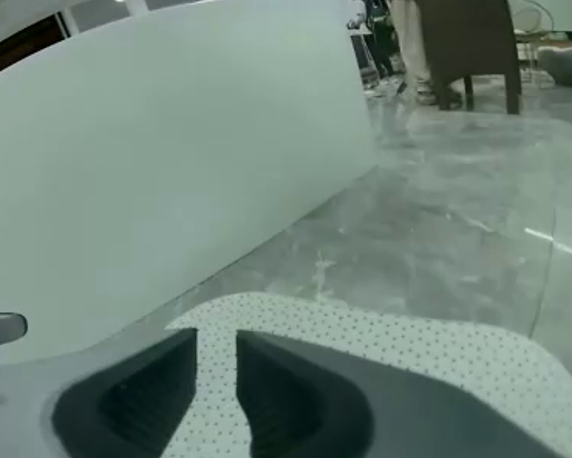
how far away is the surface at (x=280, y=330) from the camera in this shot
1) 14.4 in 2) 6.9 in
1
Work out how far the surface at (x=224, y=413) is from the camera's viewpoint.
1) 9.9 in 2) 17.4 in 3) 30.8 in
1
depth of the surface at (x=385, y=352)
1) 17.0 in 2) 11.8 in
2
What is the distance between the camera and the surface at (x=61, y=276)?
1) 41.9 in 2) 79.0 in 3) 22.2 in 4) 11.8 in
4
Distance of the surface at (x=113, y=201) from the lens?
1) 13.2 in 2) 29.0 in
1
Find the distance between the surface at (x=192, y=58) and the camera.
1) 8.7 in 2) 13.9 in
2
